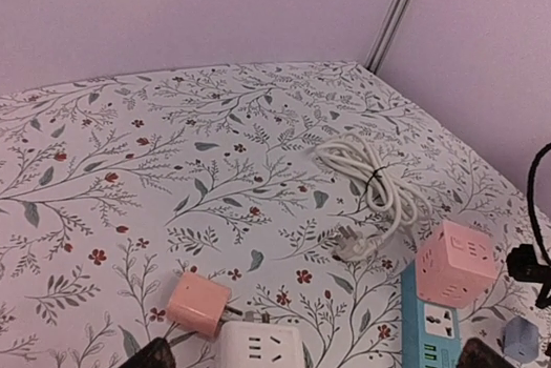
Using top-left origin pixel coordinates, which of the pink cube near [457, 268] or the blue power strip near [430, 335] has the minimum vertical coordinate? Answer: The pink cube.
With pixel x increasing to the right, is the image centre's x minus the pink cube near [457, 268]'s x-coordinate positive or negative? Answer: Negative.
